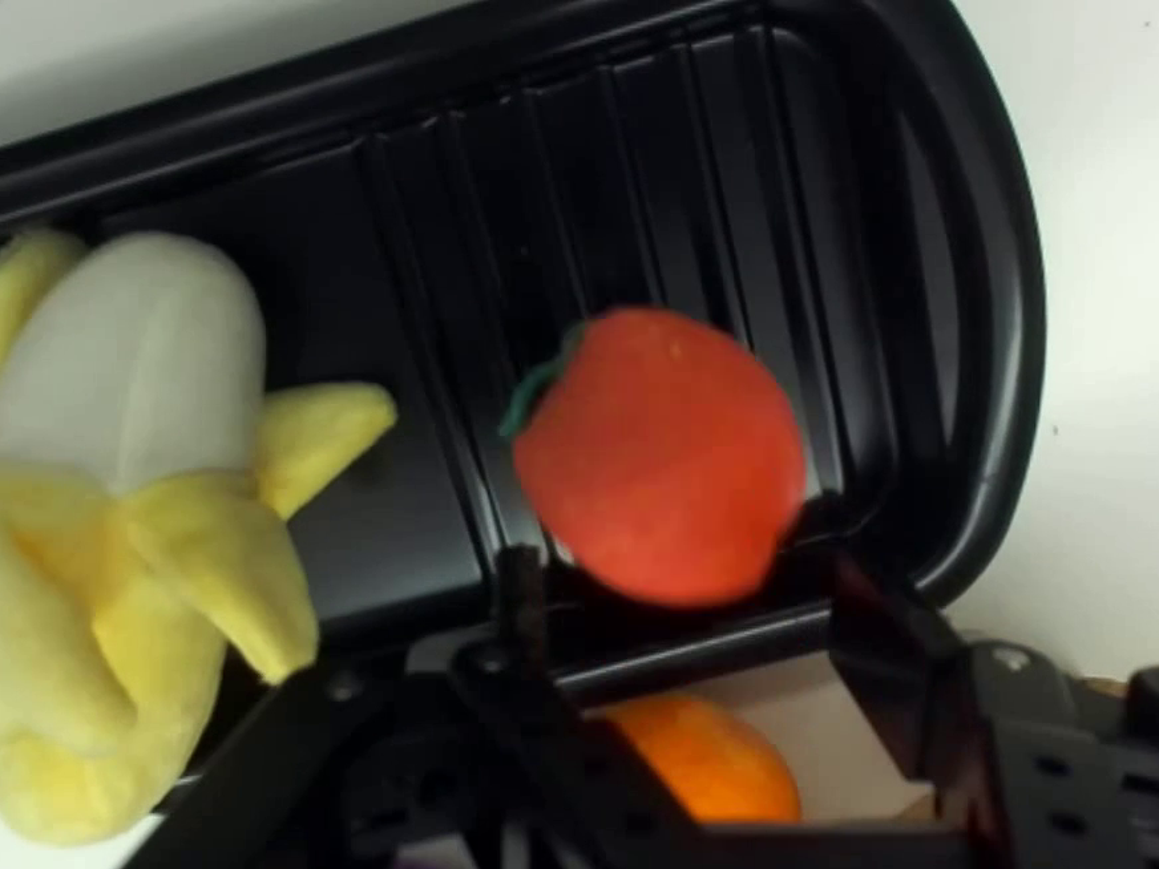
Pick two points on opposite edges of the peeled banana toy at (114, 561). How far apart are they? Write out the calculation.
True span ≈ 12.4 cm
Edges: (23, 834), (219, 251)
Span in the image = √((219 − 23)² + (834 − 251)²) = 615 px
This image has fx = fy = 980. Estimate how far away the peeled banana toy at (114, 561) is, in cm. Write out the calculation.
Depth = focal length × true span ÷ span in the image = 980 × 12.4 ÷ 615 = 19.8 cm
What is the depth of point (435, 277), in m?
0.23
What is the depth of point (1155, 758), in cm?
11.4
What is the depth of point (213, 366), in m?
0.20
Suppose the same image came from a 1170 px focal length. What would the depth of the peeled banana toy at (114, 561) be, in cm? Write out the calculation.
Depth = focal length × true span ÷ span in the image = 1170 × 12.4 ÷ 615 = 23.6 cm
